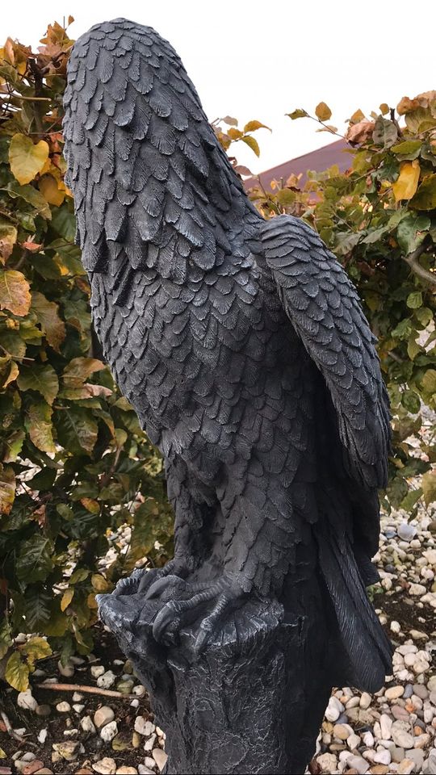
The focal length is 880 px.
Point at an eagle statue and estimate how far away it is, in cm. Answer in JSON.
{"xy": [228, 358], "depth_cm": 69.7}
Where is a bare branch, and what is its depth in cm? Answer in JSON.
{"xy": [85, 689], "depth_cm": 119.9}
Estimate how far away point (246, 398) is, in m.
0.713
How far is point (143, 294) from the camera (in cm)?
69.7
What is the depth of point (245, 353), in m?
0.700
